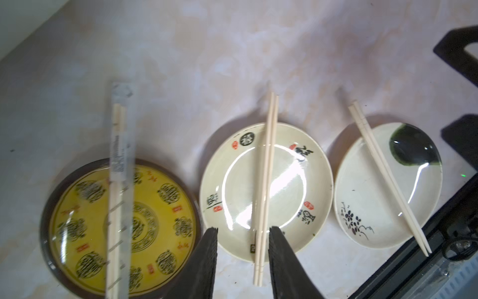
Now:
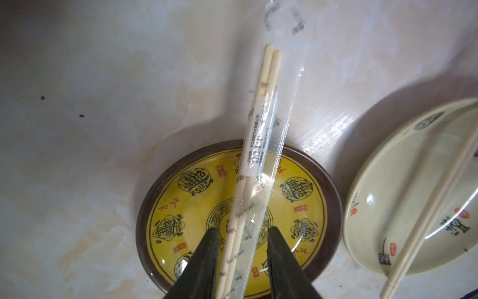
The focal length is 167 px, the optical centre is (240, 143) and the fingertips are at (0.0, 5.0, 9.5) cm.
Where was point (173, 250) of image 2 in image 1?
[77, 250]
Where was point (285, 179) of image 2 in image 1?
[159, 186]
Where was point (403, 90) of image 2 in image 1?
[232, 122]
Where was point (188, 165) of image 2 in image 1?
[80, 177]
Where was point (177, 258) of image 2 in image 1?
[80, 257]
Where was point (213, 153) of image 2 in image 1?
[99, 168]
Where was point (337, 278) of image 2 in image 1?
[230, 275]
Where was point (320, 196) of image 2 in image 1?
[185, 197]
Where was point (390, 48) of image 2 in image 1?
[215, 97]
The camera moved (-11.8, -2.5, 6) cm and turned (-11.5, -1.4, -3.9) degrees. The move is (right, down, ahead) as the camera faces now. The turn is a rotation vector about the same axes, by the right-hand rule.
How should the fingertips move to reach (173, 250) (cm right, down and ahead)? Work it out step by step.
Same point in image 1: (77, 250)
Lens distortion: small
Without the rotation = (77, 250) rotated by (11.5, 1.4, 3.9) degrees = (94, 196)
Parallax in x = 94 - 173 = -79 px
Pixels from centre = 94 - 240 = -146 px
Depth = (focal length * move right - pixels from centre * move ahead) / parallax = (167 * (-11.8) - (-146) * 6) / (-79) = (-1970.6 - (-876)) / (-79) = -1094.6 / (-79) = 13.9 cm
Right of the camera: about -5.5 cm
Down from the camera: about 8.4 cm
From the fingertips = (right, down, depth) - fingertips = (-5.5, 8.4, 13.9) - (0.0, 5.0, 9.5) = (-5.5, 3.4, 4.4) cm
Between the fingers? no
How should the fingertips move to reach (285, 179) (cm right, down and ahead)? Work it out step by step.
Same point in image 1: (159, 186)
Lens distortion: small
Without the rotation = (159, 186) rotated by (11.5, 1.4, 3.9) degrees = (165, 146)
Parallax in x = 165 - 285 = -120 px
Pixels from centre = 165 - 240 = -75 px
Depth = (focal length * move right - pixels from centre * move ahead) / parallax = (167 * (-11.8) - (-75) * 6) / (-120) = (-1970.6 - (-450)) / (-120) = -1520.6 / (-120) = 12.7 cm
Right of the camera = (x - centre x) * depth / focal length = (285 - 240) * 12.7 / 167 = 3.4 cm
Down from the camera = (y - centre y) * depth / focal length = (179 - 143) * 12.7 / 167 = 2.7 cm
From the fingertips = (right, down, depth) - fingertips = (3.4, 2.7, 12.7) - (0.0, 5.0, 9.5) = (3.4, -2.3, 3.2) cm
Between the fingers? no
